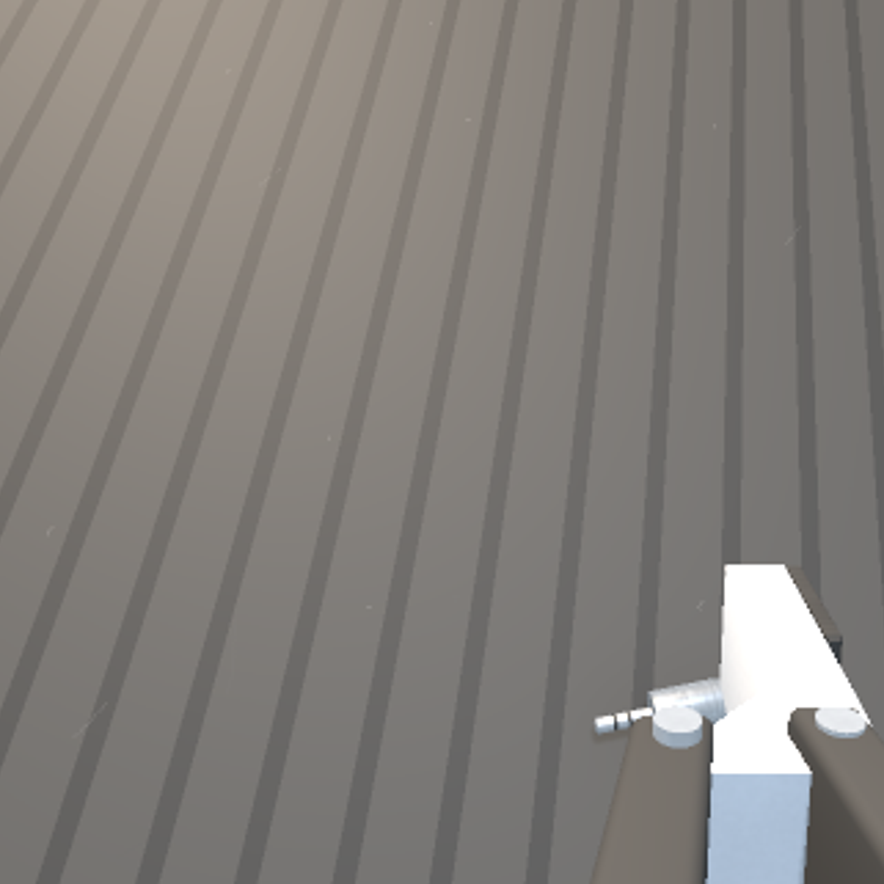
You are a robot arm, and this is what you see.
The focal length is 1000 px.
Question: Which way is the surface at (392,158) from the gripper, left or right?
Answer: left

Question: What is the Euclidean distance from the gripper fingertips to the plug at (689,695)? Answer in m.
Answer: roughly 0.11 metres

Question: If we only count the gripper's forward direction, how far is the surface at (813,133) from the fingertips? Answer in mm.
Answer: roughly 224 millimetres

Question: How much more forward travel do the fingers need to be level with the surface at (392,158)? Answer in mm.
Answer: roughly 208 millimetres

